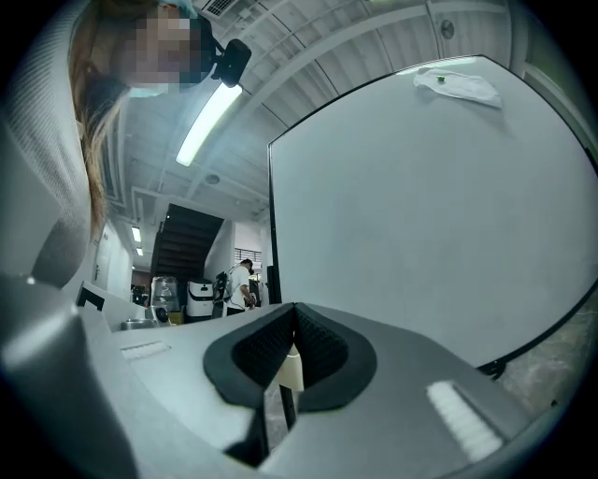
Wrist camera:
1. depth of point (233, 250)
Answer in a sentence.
The distance from the camera to point (233, 250) is 2.680 m.
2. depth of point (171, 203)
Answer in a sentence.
The distance from the camera to point (171, 203) is 2.025 m.
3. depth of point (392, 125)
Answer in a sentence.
The distance from the camera to point (392, 125) is 0.261 m.
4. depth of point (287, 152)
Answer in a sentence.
The distance from the camera to point (287, 152) is 0.465 m.
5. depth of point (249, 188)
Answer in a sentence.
The distance from the camera to point (249, 188) is 2.364 m.
